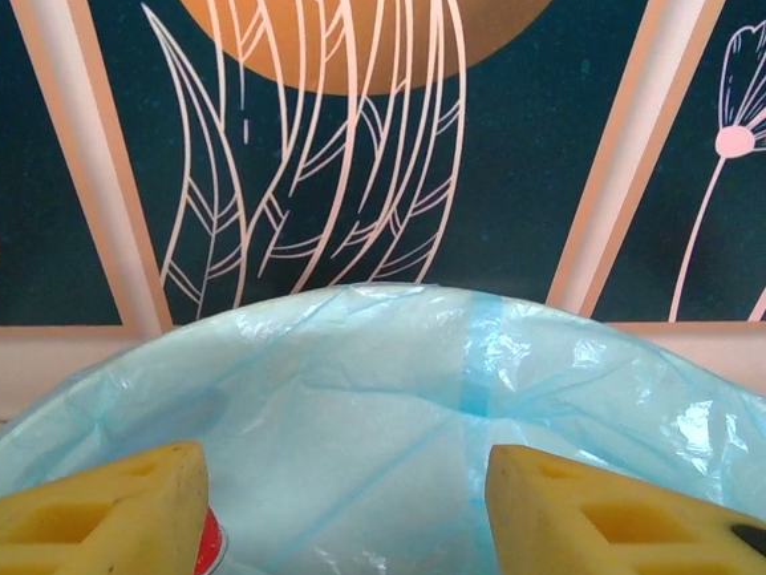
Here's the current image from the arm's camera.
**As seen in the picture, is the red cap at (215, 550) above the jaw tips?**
no

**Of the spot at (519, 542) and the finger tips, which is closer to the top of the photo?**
the finger tips

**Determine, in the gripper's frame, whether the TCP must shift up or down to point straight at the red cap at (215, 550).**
down

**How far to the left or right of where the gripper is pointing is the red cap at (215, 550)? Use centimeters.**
4.7 left

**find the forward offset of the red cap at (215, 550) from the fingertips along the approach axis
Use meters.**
0.057

